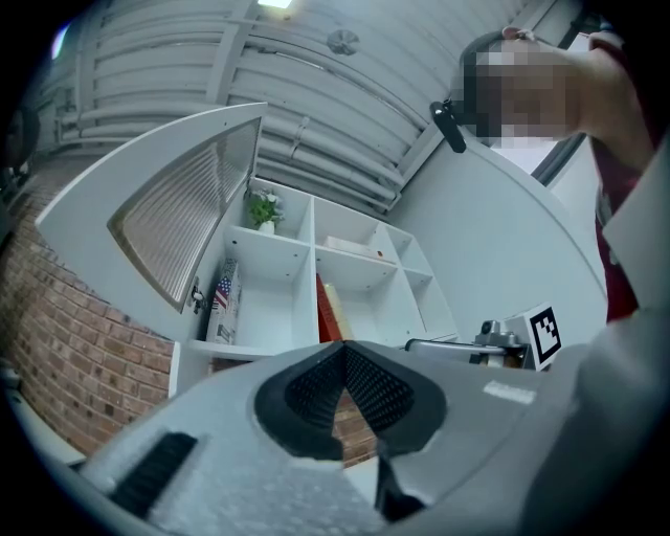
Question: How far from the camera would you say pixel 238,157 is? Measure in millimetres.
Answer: roughly 336 millimetres

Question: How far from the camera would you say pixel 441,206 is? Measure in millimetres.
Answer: roughly 1155 millimetres

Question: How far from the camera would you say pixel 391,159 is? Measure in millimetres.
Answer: roughly 1447 millimetres

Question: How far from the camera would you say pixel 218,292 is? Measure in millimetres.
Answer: roughly 355 millimetres

